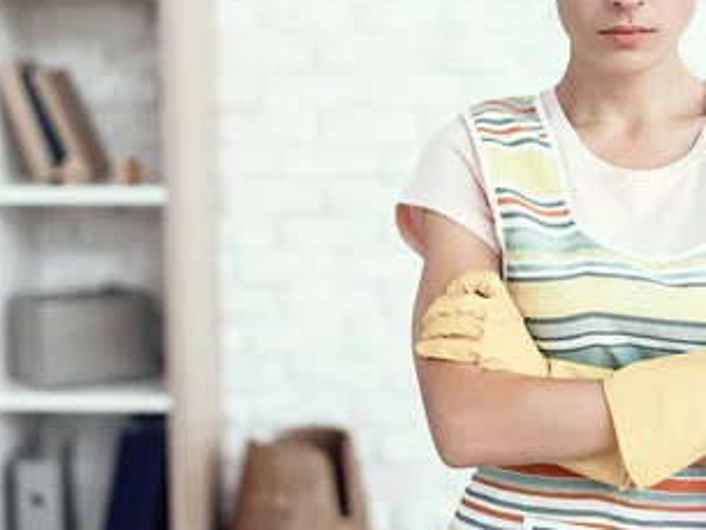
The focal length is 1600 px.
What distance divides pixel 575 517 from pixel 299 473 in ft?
5.42

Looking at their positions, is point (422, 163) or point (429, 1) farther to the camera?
point (429, 1)

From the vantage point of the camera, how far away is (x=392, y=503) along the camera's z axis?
3222 millimetres

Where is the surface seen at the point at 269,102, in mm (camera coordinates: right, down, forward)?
(-165, -321, 3168)

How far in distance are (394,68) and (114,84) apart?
571 millimetres

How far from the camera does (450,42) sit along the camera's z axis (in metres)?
3.09

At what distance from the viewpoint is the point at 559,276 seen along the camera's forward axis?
1.37 meters

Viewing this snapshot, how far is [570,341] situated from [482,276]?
96 millimetres

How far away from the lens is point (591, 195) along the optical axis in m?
1.39

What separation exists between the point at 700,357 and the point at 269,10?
6.51 ft

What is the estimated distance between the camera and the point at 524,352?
1.37m

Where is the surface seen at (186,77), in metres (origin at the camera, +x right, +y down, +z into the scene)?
(-0.31, -0.35, 2.95)

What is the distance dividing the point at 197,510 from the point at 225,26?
94cm

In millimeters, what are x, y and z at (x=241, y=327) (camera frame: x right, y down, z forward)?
(-222, 125, 3229)

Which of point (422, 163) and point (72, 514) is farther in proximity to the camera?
point (72, 514)

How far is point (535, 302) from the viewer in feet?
4.54

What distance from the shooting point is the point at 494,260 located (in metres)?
1.42

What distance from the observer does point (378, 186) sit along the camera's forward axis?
3149 millimetres

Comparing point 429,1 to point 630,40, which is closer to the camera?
point 630,40

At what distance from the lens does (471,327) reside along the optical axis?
1.35 metres

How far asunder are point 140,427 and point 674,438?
192cm
